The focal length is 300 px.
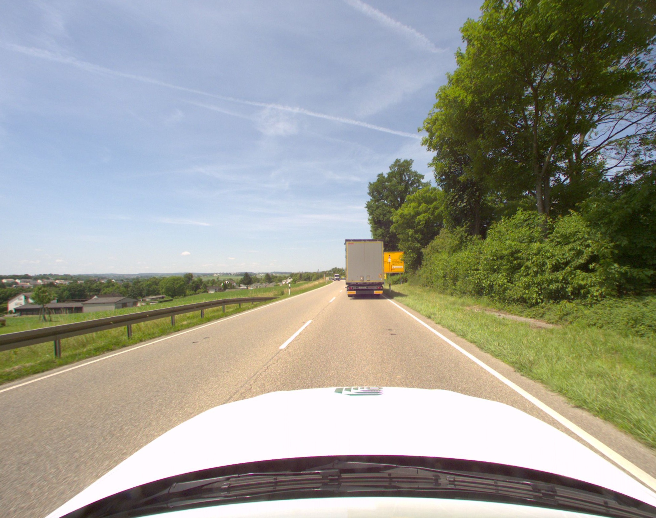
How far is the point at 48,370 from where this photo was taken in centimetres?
609

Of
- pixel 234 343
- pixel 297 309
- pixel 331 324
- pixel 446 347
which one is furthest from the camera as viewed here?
pixel 297 309

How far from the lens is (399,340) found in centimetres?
687

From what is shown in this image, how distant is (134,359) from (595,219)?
12.9 meters

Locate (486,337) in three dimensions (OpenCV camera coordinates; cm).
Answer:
(358, 174, 631)

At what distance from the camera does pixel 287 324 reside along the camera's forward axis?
10.1m

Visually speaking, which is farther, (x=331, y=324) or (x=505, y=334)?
(x=331, y=324)

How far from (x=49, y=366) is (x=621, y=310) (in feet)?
40.8

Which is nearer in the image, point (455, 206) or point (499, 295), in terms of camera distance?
point (499, 295)

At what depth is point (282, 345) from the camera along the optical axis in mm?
6644

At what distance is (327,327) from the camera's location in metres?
8.88

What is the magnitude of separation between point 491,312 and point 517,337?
19.4 feet

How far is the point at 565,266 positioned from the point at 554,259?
0.41 m

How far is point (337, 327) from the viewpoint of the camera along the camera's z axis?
8872 mm

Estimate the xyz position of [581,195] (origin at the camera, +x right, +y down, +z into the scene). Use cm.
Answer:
(1143, -281, 1254)

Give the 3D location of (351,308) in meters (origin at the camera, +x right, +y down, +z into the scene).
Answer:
(1.16, 2.37, 14.10)

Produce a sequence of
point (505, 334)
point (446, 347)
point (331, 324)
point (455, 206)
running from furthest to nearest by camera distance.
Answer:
point (455, 206), point (331, 324), point (505, 334), point (446, 347)

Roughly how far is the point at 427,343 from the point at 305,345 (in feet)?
9.16

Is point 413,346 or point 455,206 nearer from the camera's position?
point 413,346

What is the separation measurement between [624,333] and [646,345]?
3.80 ft

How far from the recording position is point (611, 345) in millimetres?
5155

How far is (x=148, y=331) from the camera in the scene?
10.7 metres

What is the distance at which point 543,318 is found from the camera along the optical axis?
9.00m
